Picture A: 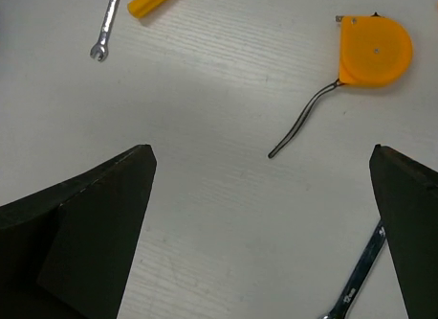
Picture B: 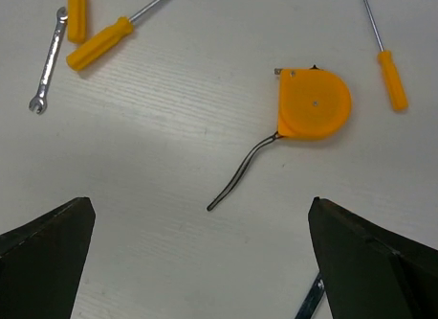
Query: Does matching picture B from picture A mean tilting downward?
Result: no
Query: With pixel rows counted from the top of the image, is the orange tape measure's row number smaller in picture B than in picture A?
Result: no
